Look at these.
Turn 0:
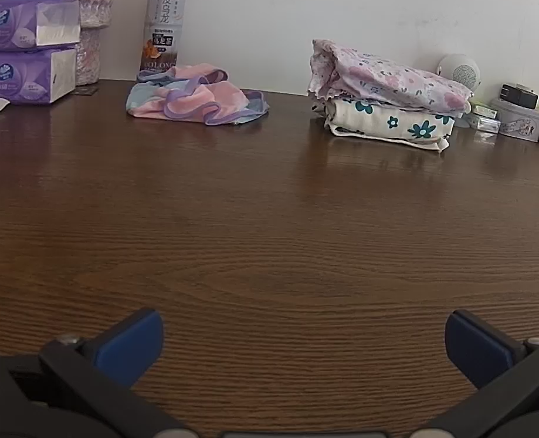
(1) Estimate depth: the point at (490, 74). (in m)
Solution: approximately 0.770 m
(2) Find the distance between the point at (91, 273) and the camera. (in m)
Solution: approximately 0.215 m
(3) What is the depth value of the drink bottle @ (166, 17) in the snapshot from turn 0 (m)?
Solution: approximately 0.622 m
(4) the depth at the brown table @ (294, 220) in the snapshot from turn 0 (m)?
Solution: approximately 0.302 m
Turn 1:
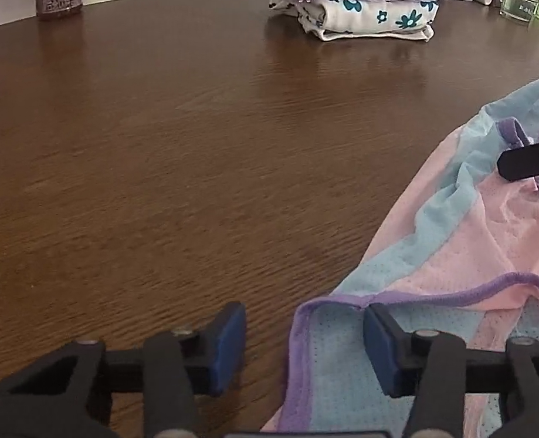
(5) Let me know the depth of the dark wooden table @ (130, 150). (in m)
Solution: approximately 0.259 m
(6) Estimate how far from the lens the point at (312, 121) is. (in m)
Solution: approximately 0.297 m
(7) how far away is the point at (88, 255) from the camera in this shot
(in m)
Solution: approximately 0.196 m
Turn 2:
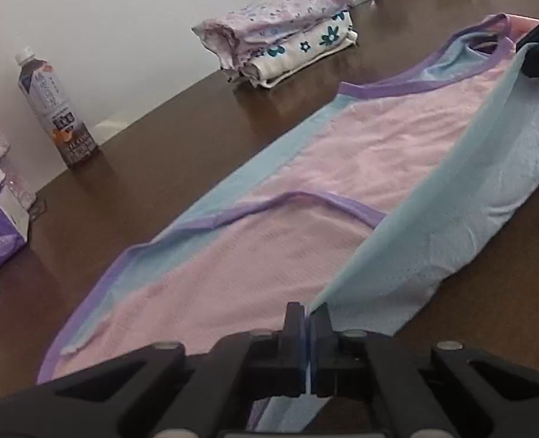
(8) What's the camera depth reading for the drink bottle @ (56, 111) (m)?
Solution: approximately 0.609 m
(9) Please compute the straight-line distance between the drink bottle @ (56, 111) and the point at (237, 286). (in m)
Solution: approximately 0.511 m
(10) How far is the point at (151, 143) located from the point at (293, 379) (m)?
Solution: approximately 0.526 m
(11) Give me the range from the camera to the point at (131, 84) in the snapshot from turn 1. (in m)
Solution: approximately 0.324 m
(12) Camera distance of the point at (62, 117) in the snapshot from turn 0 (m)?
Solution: approximately 0.462 m
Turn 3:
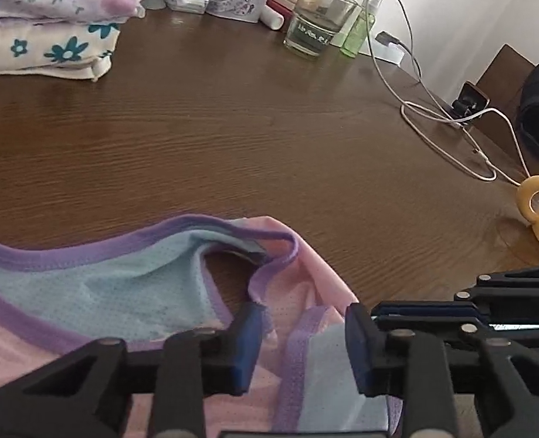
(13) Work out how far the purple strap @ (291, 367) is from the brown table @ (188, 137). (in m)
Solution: approximately 0.201 m
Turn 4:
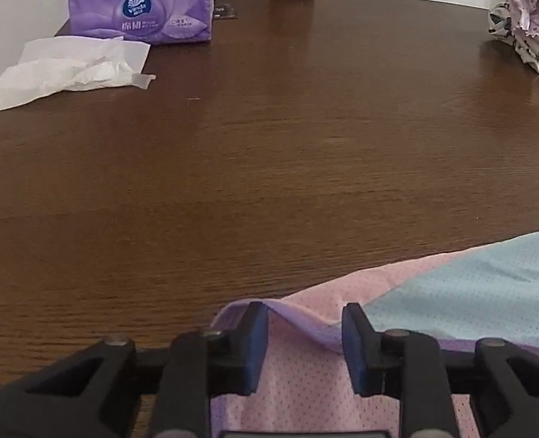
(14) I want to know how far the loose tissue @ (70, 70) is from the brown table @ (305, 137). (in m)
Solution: approximately 0.211 m
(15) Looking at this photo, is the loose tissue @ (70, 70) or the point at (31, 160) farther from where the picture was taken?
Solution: the loose tissue @ (70, 70)
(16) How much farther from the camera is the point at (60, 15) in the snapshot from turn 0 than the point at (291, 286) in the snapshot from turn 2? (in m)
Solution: 0.226 m
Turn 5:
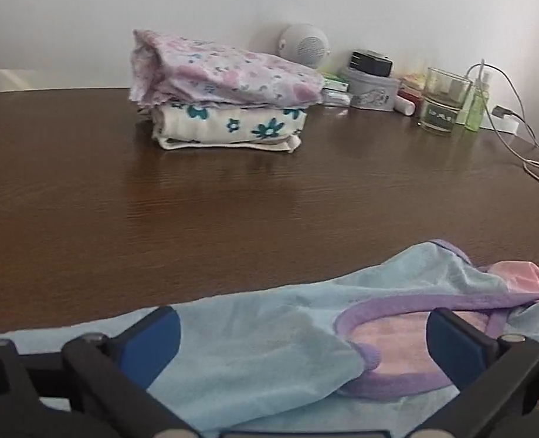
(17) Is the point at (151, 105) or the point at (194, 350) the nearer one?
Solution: the point at (194, 350)
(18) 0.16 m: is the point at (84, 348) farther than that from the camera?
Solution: no
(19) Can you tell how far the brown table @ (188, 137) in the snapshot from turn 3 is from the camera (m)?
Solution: approximately 0.333 m
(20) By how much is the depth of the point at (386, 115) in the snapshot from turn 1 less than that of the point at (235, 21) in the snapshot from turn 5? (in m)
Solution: 0.352 m
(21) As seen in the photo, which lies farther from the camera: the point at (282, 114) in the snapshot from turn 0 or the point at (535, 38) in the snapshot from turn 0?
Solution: the point at (535, 38) in the snapshot from turn 0
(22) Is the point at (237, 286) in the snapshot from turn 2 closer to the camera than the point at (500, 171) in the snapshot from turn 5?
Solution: yes
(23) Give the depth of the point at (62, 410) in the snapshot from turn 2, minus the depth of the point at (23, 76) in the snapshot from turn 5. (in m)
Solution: -0.489 m
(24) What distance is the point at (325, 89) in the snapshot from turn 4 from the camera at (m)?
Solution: approximately 0.337 m
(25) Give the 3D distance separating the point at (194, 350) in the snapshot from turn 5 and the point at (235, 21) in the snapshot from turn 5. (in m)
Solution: approximately 0.604 m
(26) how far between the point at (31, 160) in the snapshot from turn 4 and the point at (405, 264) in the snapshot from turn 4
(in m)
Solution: approximately 0.241 m
